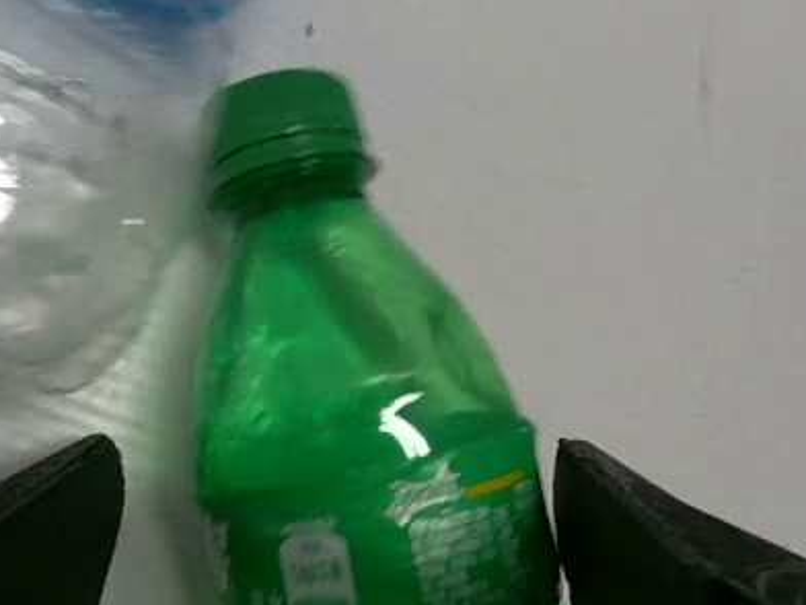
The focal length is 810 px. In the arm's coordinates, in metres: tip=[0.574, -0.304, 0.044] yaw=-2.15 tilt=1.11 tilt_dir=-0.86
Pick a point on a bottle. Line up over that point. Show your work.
Bottle: at (367, 472)
Where the gripper would land: (333, 456)
Offset right in the picture ≈ -0.012 m (as if seen from straight overhead; perspective puts the point's pixel right of the landing spot)
Offset up in the picture ≈ -0.003 m
Picture right, in the arm's axes = (cos(yaw), sin(yaw)) = (cos(-2.15), sin(-2.15)) = (-0.547, -0.837)
Picture up, in the arm's axes = (-sin(yaw), cos(yaw)) = (0.837, -0.547)
Move = offset right × picture right + offset up × picture up = -0.012 × (-0.547, -0.837) + (-0.003) × (0.837, -0.547) = (0.004, 0.012) m
Target = tip + move = (0.574, -0.304) + (0.004, 0.012) = (0.578, -0.292) m
Length of the move = √(0.004² + 0.012²) = 0.013 m
Lined up before the move (within 0.02 m)? 0.013 < 0.02, so yes
